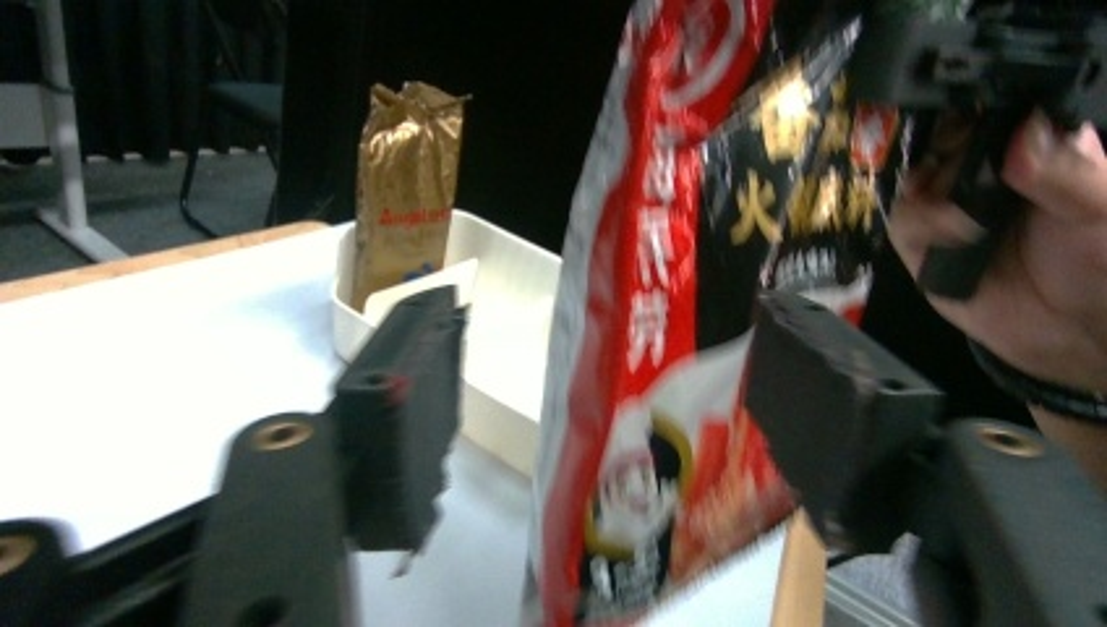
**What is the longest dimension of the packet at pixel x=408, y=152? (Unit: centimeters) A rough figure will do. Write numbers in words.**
fifteen centimetres

